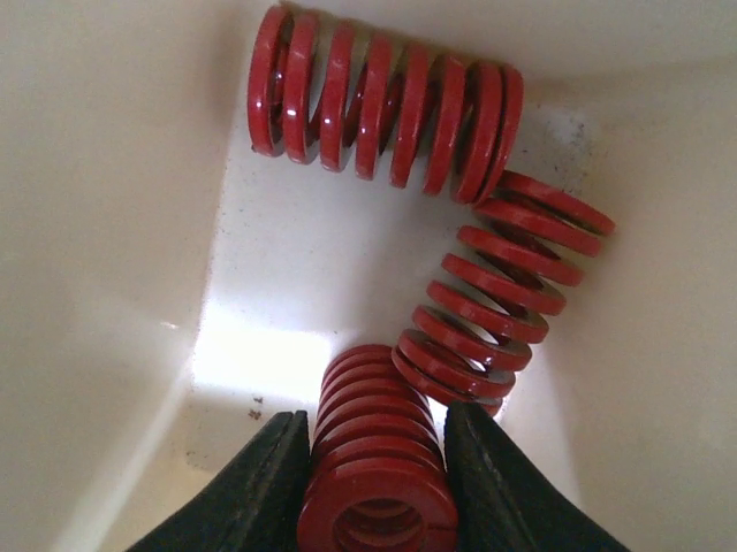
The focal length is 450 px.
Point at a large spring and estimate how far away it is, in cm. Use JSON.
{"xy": [472, 102], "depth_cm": 8.8}
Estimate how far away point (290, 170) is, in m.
0.12
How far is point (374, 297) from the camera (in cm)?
12.4
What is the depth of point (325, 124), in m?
0.09
